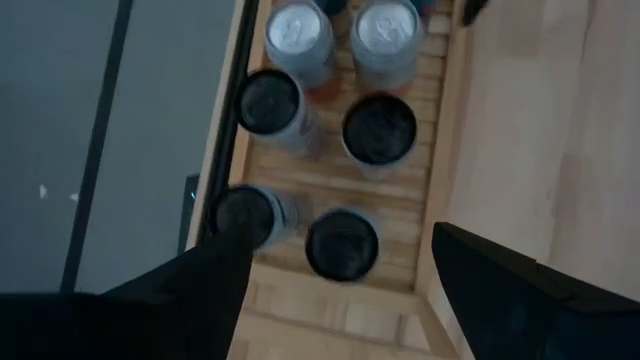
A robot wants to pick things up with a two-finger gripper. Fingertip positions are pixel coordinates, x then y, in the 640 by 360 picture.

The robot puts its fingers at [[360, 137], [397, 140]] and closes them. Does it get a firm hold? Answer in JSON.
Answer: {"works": false, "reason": "too_narrow"}

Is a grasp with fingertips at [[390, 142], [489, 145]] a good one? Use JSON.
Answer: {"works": false, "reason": "finger_hits_object"}

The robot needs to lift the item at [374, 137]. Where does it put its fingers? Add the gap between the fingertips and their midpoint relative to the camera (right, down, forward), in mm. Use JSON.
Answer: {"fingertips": [[332, 136], [426, 141]], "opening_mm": 77, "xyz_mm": [46, -36, 266]}

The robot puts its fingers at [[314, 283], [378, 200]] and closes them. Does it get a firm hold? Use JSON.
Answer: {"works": true}

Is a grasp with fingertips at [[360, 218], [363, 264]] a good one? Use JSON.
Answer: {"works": false, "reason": "too_narrow"}

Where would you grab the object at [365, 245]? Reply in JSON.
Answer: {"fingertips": [[309, 213], [383, 271]]}

